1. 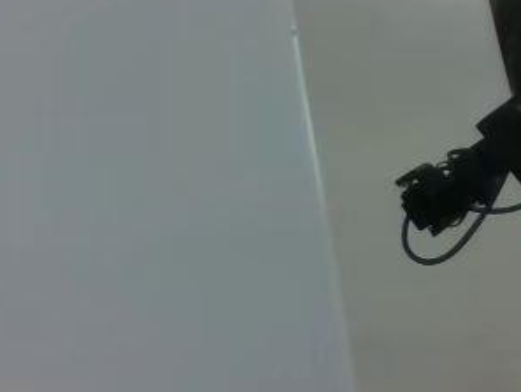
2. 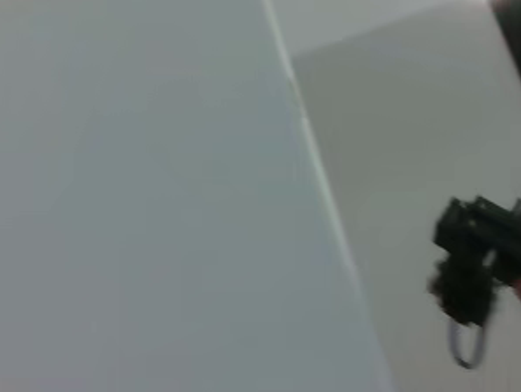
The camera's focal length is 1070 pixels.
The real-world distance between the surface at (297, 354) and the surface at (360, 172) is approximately 1.2 meters.
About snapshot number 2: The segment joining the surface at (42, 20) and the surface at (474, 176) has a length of 1.2 meters.
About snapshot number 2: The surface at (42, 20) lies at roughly 1.1 meters from the camera.
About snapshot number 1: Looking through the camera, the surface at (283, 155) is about 0.9 meters away.
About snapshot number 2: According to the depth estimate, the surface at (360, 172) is 2.1 meters from the camera.
